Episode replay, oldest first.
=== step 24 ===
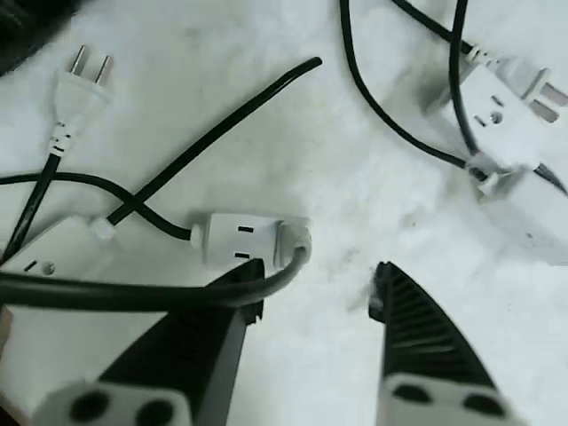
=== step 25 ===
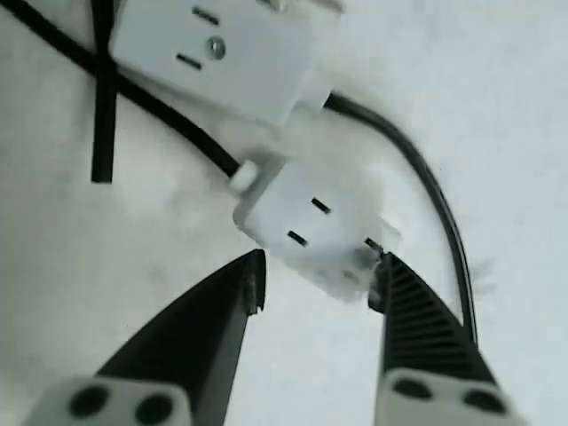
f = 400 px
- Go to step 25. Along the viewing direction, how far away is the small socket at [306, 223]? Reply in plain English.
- Looking through the camera, the small socket at [306, 223] is about 126 mm away.
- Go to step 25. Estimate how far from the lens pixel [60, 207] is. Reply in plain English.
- Pixel [60, 207] appears at a camera distance of 142 mm.
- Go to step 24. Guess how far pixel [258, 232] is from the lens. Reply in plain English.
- The depth at pixel [258, 232] is 184 mm.
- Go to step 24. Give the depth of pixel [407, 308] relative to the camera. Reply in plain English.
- The photo places pixel [407, 308] at a depth of 106 mm.
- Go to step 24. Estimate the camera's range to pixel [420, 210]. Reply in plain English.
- The depth of pixel [420, 210] is 201 mm.
